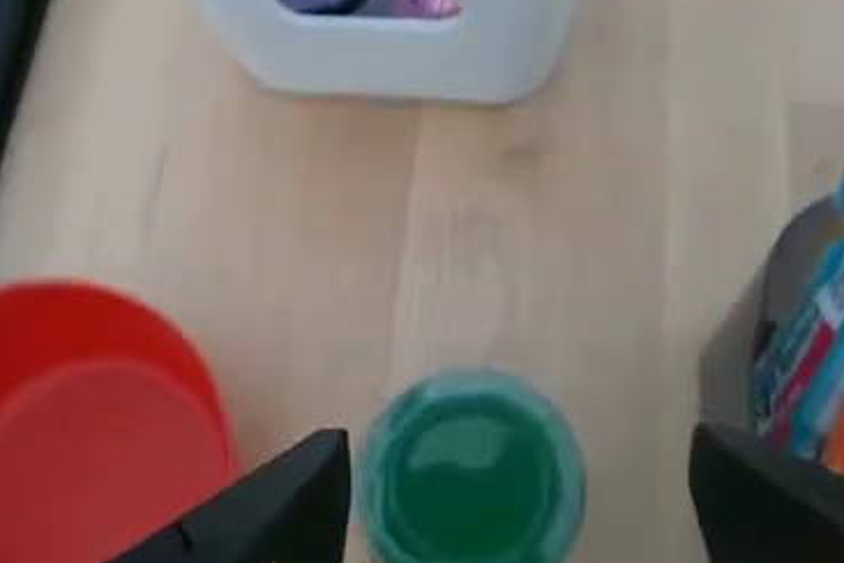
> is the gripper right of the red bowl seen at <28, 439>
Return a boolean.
True
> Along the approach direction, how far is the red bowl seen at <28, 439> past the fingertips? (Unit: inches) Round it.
5
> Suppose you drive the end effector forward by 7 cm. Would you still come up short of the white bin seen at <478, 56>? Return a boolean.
True
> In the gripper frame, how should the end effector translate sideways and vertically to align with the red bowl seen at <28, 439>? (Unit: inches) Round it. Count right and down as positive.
[-6, 3]
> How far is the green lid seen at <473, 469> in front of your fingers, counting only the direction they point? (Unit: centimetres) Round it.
3
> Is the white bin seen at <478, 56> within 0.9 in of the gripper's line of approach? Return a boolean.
False
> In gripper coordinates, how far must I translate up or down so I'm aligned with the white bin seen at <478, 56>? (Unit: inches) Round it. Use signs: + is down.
-2
